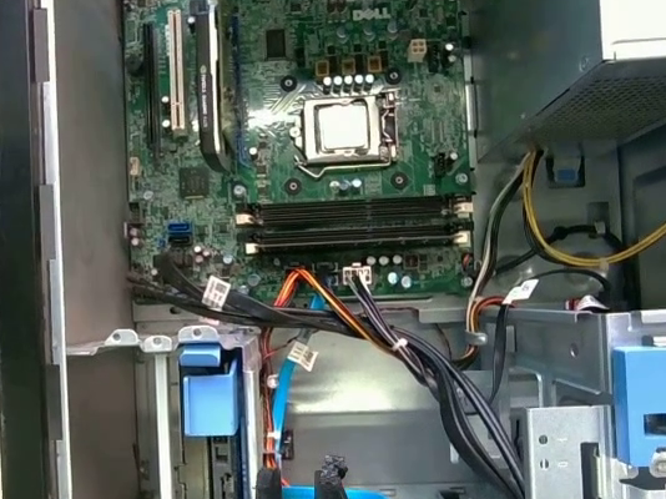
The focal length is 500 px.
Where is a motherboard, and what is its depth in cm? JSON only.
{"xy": [298, 135], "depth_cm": 35.3}
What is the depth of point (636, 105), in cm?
25.8
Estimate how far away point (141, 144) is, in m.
0.362
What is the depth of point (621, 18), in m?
0.204
